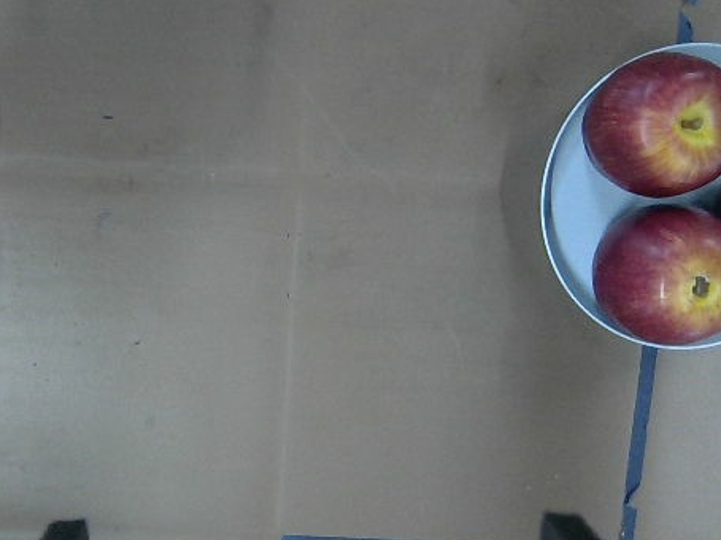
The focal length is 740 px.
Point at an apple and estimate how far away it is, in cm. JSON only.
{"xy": [663, 126], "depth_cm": 38.5}
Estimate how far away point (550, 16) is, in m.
0.447
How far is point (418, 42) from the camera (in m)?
0.448
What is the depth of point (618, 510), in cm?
48.4
